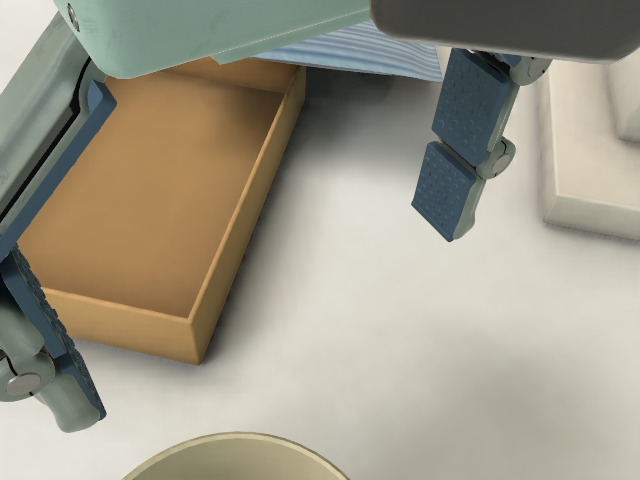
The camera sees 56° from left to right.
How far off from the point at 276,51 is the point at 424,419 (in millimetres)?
217

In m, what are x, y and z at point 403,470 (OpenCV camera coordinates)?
(0.036, 0.100, 0.260)

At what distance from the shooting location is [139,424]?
268 millimetres

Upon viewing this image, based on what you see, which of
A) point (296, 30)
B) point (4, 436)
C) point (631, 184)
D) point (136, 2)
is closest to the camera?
point (136, 2)

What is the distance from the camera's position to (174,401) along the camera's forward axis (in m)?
0.276

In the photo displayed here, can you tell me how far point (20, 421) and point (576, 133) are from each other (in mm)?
349

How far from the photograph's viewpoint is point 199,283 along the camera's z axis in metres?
0.315

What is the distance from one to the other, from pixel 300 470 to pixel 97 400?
0.065 meters

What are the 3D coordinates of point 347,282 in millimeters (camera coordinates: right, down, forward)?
(15, 23, 325)

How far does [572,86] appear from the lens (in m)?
0.413

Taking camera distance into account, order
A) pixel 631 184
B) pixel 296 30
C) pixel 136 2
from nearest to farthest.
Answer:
pixel 136 2 → pixel 296 30 → pixel 631 184

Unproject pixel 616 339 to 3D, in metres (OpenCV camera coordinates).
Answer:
(0.153, 0.051, 0.310)

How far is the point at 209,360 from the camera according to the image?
0.952 feet

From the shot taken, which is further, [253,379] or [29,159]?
[253,379]

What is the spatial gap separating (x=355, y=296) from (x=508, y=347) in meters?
0.082

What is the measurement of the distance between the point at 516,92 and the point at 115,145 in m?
0.270

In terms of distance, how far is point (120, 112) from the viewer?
40.3 centimetres

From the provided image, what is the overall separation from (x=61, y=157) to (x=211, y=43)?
0.041 m

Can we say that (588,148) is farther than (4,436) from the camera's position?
Yes

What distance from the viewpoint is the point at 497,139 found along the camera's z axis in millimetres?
206

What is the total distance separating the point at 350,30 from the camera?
0.385 metres

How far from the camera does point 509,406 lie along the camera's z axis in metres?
0.283
